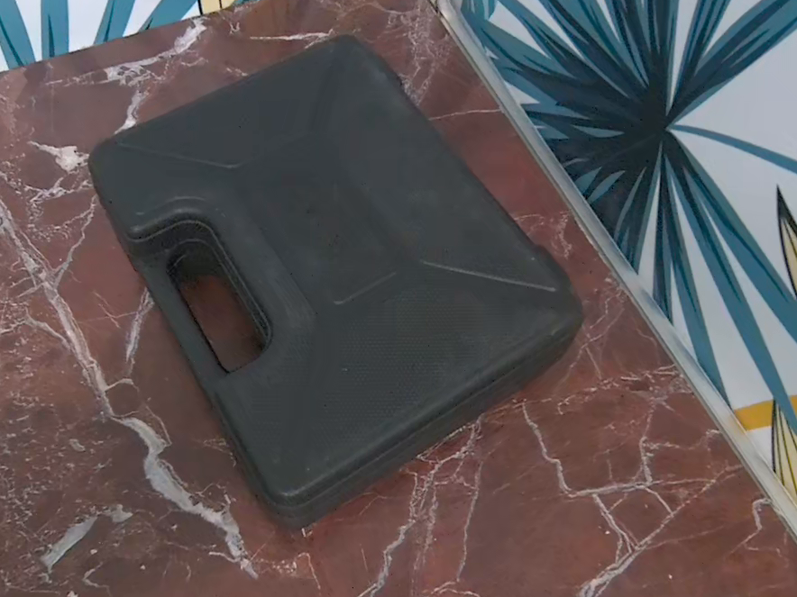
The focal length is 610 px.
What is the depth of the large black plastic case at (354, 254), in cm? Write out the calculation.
Physical span ~ 18.3 cm
Edges: (180, 346), (484, 187)
Span in pixels = sqrt((484 - 180)**2 + (346 - 187)**2) = 343 px
Depth = focal length * physical span / span in pixels = 610 * 18.3 / 343 = 32.5 cm
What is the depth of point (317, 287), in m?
0.31
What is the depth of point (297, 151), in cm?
34.5
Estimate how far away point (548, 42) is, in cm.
45.9
